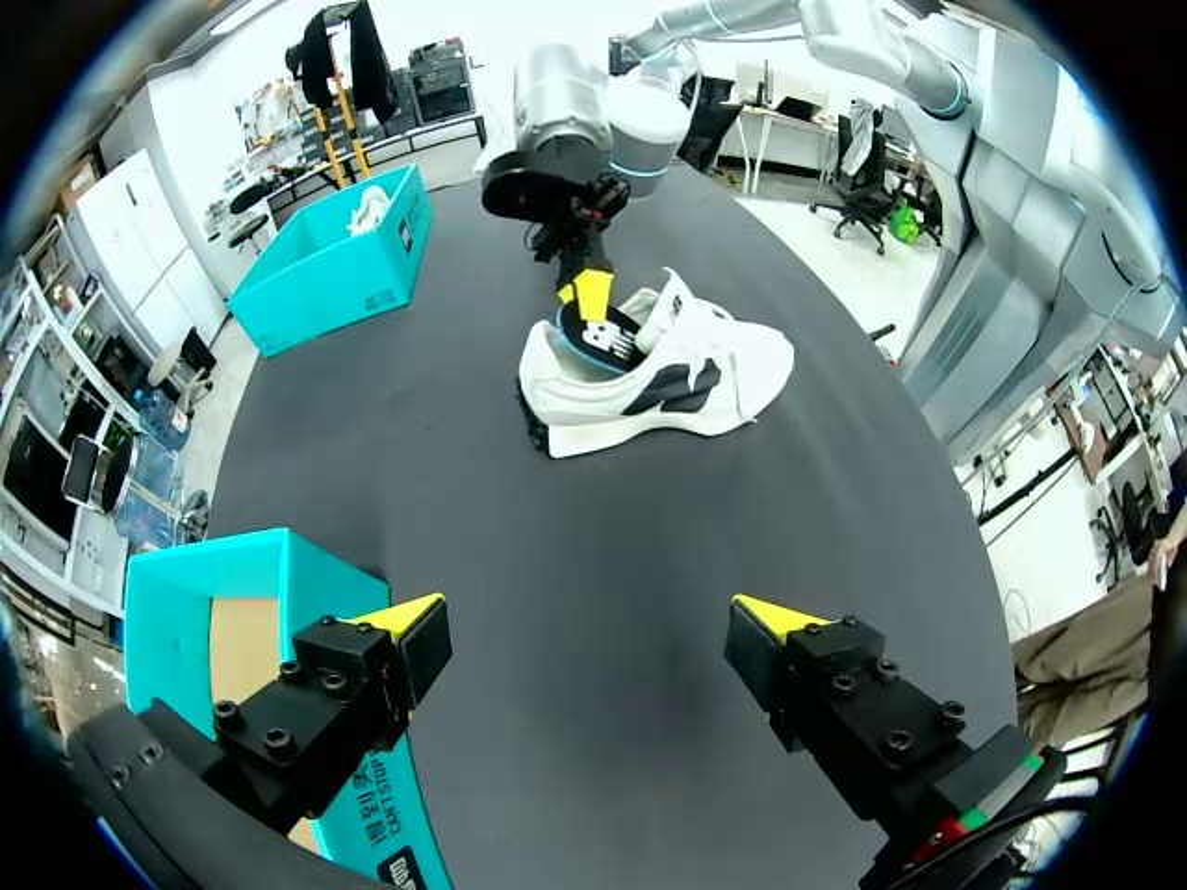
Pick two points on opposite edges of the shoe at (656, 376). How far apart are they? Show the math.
True span ≈ 13.0 cm
Endpoints: (644, 290), (664, 427)
Span in pixels = √((664 - 644)² + (427 - 290)²) = 138 px
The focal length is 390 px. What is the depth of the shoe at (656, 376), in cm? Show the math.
Depth = focal length · true span / span in pixels = 390 · 13.0 / 138 = 36.7 cm
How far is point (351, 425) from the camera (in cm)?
40.2
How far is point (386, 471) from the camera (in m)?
0.368
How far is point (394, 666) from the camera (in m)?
0.066
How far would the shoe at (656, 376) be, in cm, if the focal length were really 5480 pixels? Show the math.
Depth = focal length · true span / span in pixels = 5480 · 13.0 / 138 = 516.2 cm
